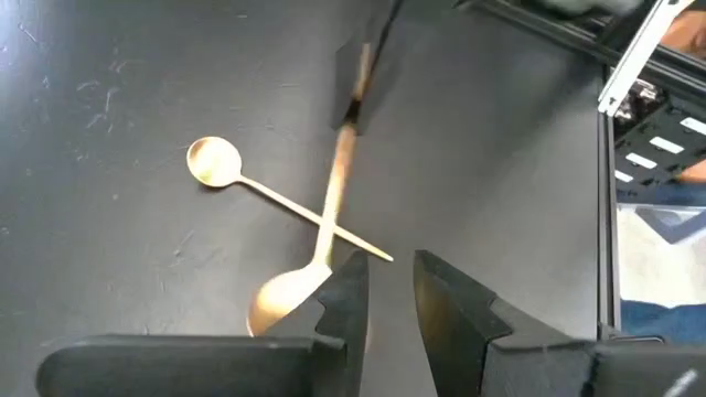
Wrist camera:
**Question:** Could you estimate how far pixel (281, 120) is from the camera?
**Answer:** It's roughly 0.326 m from the lens.

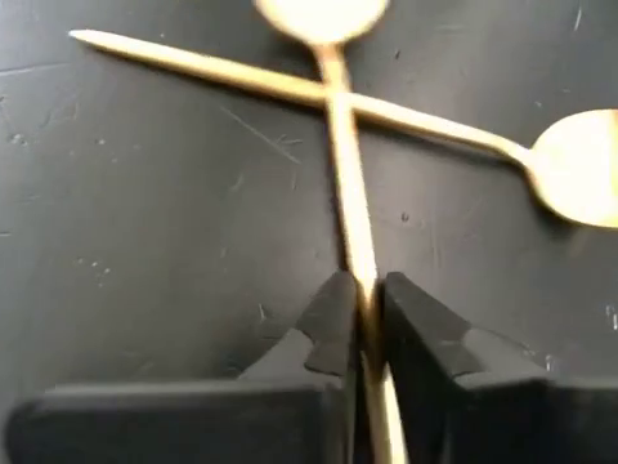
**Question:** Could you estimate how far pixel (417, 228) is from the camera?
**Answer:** It's roughly 0.107 m from the lens.

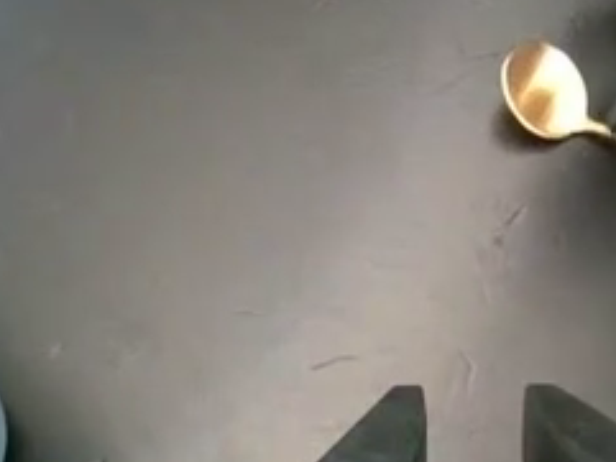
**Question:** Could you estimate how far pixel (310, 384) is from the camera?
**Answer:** It's roughly 0.282 m from the lens.

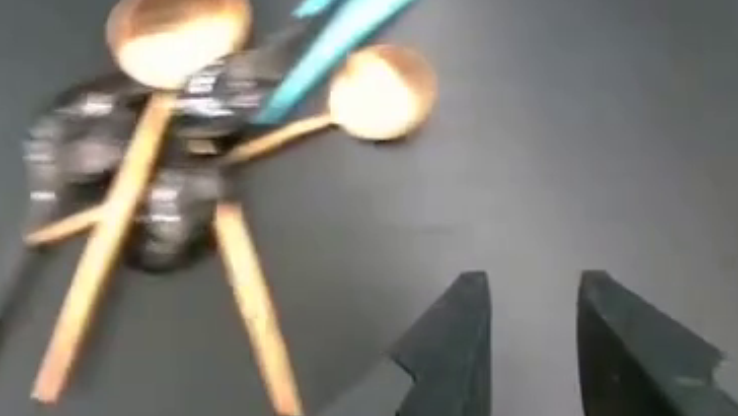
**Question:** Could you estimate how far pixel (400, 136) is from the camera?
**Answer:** It's roughly 0.290 m from the lens.

